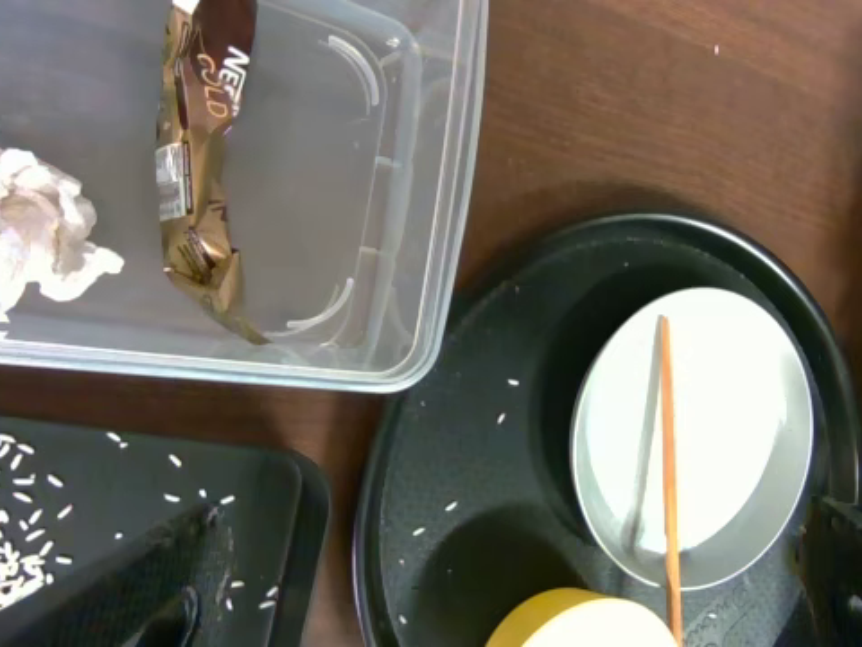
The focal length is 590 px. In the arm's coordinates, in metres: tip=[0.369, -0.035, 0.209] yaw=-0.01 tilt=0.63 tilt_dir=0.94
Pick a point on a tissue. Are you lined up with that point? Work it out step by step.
Tissue: pixel (18, 209)
Going straight down, the gripper lands at: (349, 404)
Gap right in the image ≈ -0.123 m
Gap up in the image ≈ 0.078 m
Image right, in the arm's axes = (cos(yaw), sin(yaw)) = (cos(-0.01), sin(-0.01)) = (1.000, -0.010)
Image up, in the arm's axes = (-sin(yaw), cos(yaw)) = (0.010, 1.000)
Move = gap right × image right + gap up × image up = -0.123 × (1.000, -0.010) + 0.078 × (0.010, 1.000) = (-0.122, 0.079) m
Target = tip + move = (0.369, -0.035) + (-0.122, 0.079) = (0.247, 0.044) m
Length of the move = √((-0.122)² + 0.079²) = 0.145 m
Lined up (within 0.02 m)? 0.145 ≥ 0.02, so no
